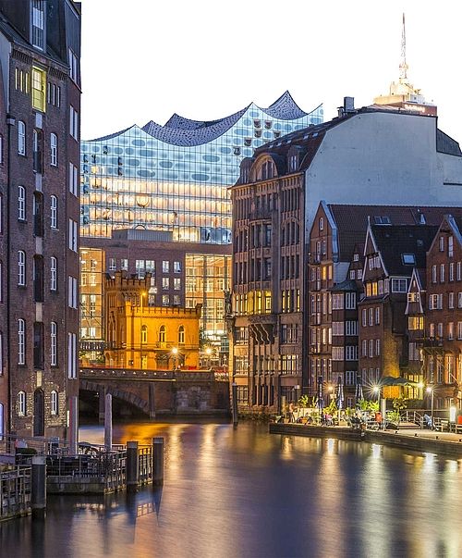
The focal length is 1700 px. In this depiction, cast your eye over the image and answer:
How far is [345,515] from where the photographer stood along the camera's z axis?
7500 cm

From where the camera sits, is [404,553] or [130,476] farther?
[130,476]

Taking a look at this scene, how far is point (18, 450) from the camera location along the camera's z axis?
3000 inches

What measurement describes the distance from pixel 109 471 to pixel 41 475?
8.26 m

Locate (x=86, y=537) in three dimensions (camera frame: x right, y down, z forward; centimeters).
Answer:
(-555, 990, 6519)

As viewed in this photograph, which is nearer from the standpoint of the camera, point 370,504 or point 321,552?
point 321,552

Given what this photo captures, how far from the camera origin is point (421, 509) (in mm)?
77625

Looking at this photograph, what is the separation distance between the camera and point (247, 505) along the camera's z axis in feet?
259

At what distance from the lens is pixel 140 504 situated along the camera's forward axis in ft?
243

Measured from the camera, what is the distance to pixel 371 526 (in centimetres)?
7131

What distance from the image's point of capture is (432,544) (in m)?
65.6

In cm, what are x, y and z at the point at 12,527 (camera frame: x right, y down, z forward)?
(-837, 952, 6500)

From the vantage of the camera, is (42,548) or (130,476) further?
(130,476)

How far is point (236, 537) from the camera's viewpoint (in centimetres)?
6706

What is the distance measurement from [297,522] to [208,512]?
4.97m

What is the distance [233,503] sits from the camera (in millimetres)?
79625

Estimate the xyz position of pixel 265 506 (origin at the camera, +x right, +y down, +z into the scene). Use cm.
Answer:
(161, 1056, 7888)

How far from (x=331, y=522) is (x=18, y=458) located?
13.7 metres

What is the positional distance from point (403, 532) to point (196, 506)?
466 inches

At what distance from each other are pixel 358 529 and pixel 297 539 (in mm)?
4238

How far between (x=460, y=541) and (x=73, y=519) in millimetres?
15467
